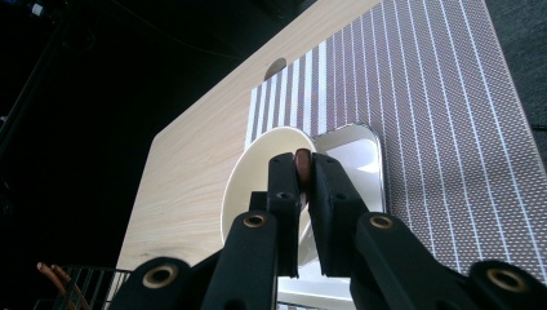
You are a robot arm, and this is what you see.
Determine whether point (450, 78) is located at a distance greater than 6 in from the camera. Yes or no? yes
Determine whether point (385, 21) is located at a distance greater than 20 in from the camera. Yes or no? no
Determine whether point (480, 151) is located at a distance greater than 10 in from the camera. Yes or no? no
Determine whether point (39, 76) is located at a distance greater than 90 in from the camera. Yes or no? no
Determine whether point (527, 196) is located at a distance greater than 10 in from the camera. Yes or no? no
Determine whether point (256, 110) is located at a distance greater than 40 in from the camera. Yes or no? no
